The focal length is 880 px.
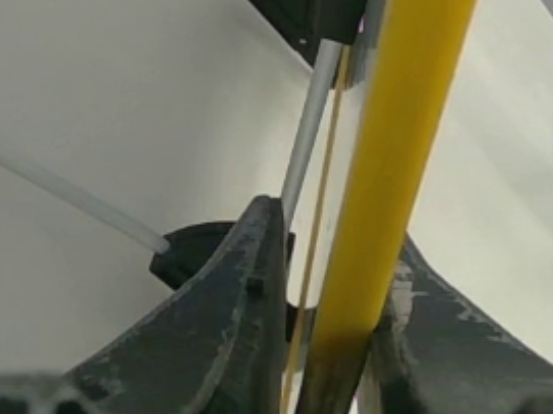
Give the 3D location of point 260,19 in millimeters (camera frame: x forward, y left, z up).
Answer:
(392, 7, 85)

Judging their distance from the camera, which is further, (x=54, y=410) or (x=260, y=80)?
(x=260, y=80)

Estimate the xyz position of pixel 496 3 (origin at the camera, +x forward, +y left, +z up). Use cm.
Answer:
(66.1, -17.1, 15.8)

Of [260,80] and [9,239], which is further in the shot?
[260,80]

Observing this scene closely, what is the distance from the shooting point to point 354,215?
0.269 ft

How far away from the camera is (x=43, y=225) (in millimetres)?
258

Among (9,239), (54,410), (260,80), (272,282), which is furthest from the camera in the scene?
(260,80)

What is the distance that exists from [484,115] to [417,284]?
45.1 cm

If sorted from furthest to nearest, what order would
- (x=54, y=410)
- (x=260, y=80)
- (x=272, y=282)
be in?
1. (x=260, y=80)
2. (x=272, y=282)
3. (x=54, y=410)

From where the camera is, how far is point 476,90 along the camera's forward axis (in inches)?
21.66

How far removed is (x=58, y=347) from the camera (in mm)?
245

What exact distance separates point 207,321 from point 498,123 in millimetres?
487

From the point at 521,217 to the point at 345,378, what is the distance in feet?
1.440

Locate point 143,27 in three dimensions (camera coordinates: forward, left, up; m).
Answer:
(0.328, 0.049, 0.067)

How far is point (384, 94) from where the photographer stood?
0.072m

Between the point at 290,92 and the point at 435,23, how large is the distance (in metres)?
0.321

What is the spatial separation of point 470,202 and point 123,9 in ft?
0.757

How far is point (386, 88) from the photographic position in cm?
7.2

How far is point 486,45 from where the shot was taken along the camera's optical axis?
600 millimetres

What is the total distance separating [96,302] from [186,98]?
9.9cm

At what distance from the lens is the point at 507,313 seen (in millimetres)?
447

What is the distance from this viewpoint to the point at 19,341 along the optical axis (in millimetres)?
237
